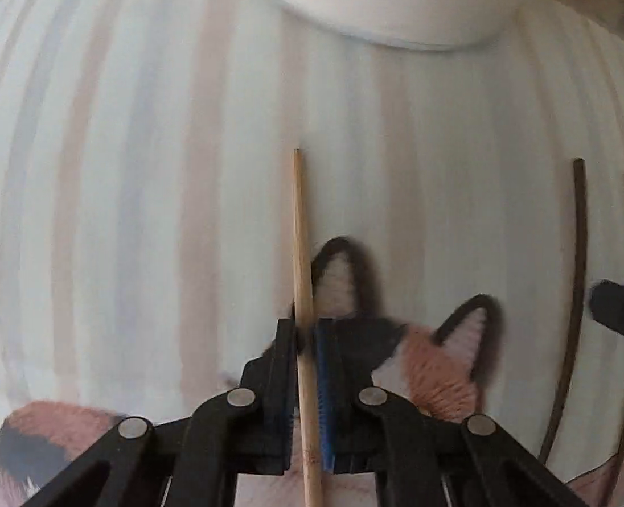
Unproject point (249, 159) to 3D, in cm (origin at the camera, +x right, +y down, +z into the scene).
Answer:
(-2.5, -3.7, 13.3)

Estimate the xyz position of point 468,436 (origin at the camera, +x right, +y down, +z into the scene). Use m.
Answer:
(0.033, 0.038, 0.060)

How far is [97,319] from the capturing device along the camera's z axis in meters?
0.12

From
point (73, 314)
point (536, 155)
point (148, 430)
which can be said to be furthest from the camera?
point (536, 155)

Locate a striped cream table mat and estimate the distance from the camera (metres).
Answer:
(71, 192), 0.125 metres

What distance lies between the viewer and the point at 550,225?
14.3cm

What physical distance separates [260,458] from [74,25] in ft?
0.70

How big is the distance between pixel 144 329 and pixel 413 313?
10.8cm

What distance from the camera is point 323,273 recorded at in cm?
13.3

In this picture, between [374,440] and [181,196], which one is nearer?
[374,440]

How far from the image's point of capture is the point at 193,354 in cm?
12.7

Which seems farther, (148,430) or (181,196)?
(181,196)

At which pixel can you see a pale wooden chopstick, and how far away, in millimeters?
[304, 306], 126 millimeters

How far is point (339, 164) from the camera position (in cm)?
13.5

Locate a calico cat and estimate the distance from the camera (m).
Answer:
(436, 363), 0.134 m

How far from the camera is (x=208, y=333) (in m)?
0.13

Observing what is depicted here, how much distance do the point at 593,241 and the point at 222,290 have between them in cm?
19.0

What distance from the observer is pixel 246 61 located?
134 millimetres

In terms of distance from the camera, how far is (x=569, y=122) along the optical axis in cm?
14.8

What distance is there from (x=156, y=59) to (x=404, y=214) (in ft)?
0.43
